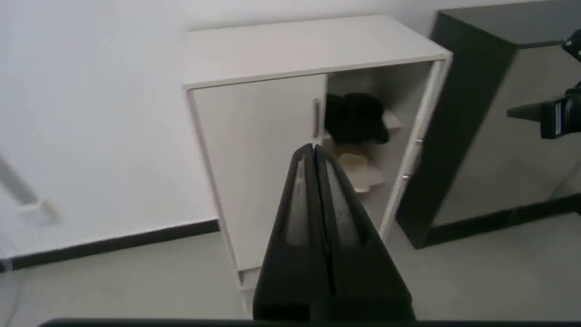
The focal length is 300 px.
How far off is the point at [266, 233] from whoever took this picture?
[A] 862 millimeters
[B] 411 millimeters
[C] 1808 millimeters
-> A
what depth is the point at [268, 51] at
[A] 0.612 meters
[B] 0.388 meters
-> A
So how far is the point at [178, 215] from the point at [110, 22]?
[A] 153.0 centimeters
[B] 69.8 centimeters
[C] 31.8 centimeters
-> B
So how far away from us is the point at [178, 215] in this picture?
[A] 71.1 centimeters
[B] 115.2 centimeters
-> B
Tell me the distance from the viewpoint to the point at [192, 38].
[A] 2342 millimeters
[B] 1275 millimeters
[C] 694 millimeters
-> C
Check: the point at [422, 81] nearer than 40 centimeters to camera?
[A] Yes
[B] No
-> B
